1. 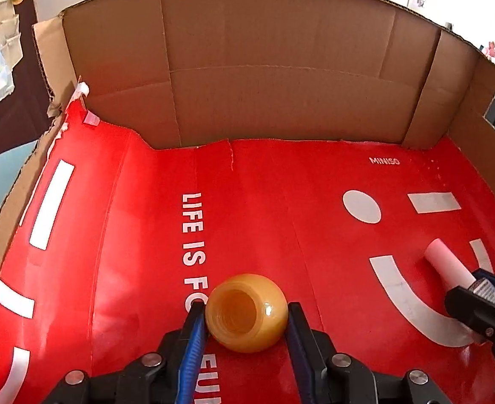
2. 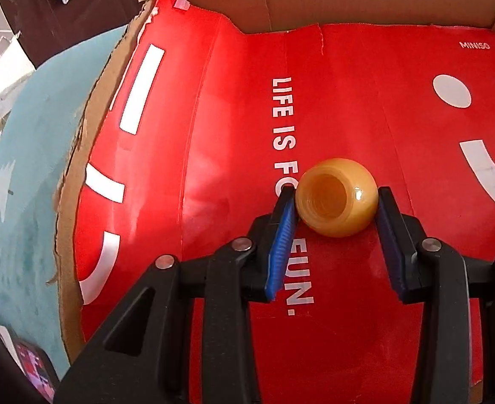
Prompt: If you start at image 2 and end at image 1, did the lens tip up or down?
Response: up

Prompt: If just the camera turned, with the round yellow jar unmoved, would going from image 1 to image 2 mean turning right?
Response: no

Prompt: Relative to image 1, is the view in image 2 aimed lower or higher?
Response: lower

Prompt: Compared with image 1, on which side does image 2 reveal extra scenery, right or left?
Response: left

